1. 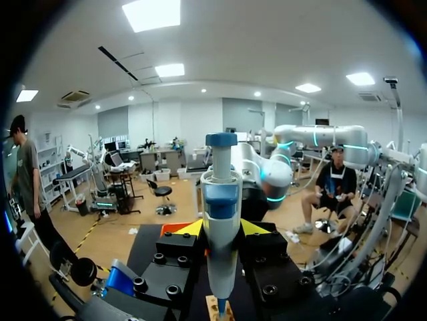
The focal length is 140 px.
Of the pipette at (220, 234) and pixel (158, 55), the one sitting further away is pixel (158, 55).
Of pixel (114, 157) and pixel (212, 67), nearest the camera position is pixel (114, 157).
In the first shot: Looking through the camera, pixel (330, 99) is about 11.9 feet away.
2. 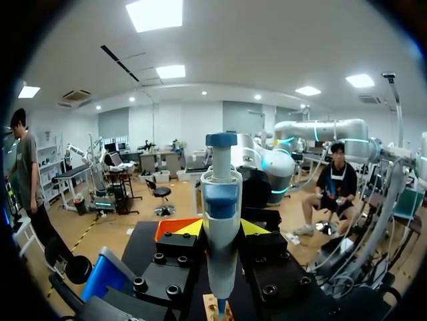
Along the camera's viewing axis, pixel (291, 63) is 6.4 feet out.
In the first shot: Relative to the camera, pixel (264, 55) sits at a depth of 6.0 feet.
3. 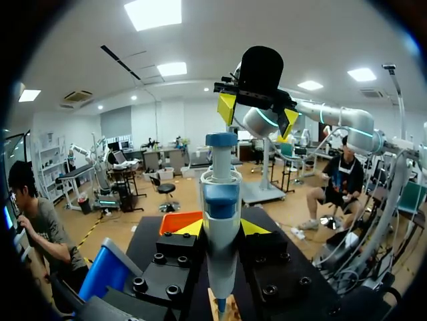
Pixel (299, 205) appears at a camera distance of 6.9 feet.
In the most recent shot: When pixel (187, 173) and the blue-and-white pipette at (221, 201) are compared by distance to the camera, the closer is the blue-and-white pipette at (221, 201).
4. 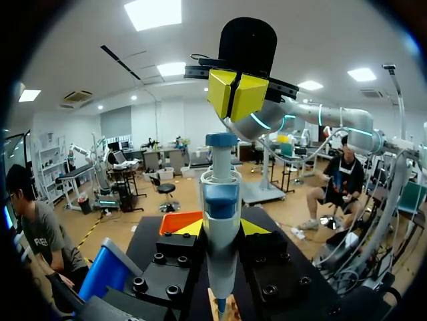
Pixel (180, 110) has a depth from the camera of 15.2 feet.
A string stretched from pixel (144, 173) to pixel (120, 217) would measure 5.7 feet.
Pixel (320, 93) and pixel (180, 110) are 16.6 feet apart.
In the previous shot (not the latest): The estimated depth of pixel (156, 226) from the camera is 2.0 feet.
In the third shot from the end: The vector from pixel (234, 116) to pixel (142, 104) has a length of 11.8 feet.
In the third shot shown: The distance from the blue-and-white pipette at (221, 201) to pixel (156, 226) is 2.2 feet.
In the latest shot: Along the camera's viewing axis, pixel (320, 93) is 11.6 feet out.
